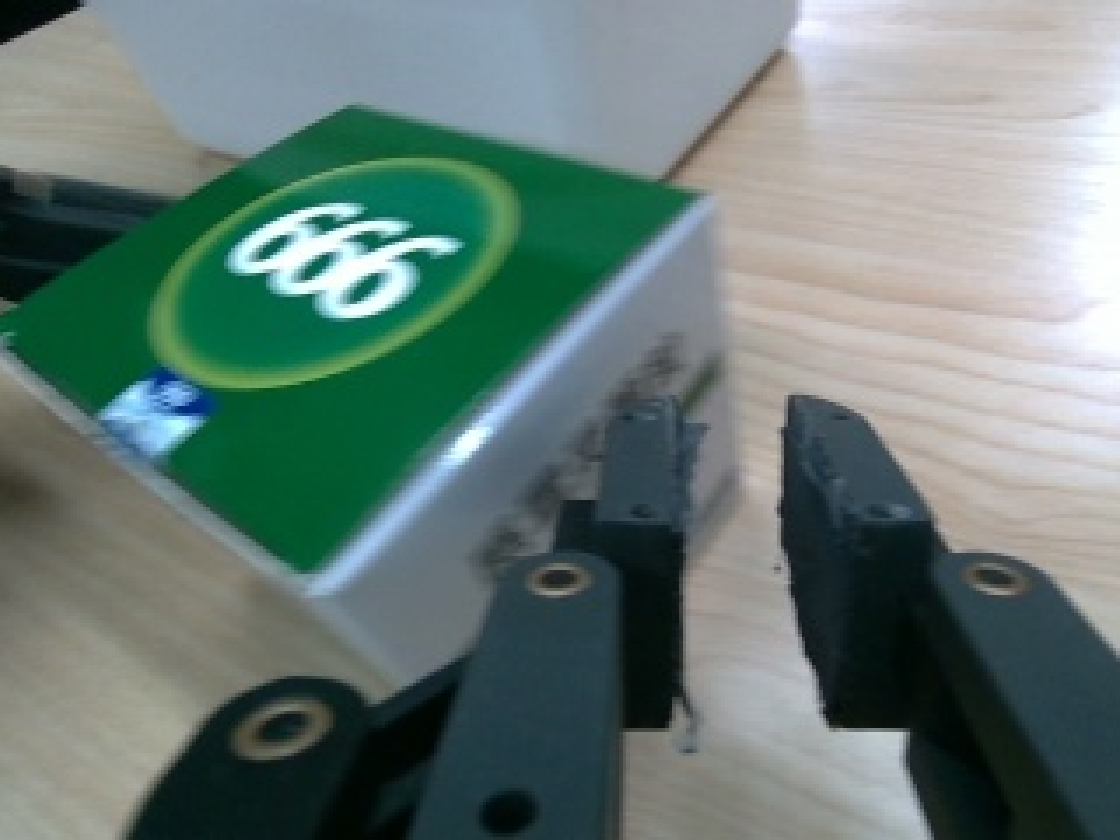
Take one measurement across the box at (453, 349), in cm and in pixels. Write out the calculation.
Actual size ≈ 7.9 cm
Edge pixels: (179, 505), (709, 206)
Size in the image = √((709 − 179)² + (505 − 206)²) = 609 px
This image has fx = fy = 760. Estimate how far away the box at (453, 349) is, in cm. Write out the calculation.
Distance from the camera = focal length × actual size ÷ size in the image = 760 × 7.9 ÷ 609 = 9.9 cm
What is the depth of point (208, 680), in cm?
15.4
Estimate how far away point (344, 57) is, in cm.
21.9
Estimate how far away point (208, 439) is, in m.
0.092
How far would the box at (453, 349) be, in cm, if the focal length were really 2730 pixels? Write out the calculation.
Distance from the camera = focal length × actual size ÷ size in the image = 2730 × 7.9 ÷ 609 = 35.4 cm
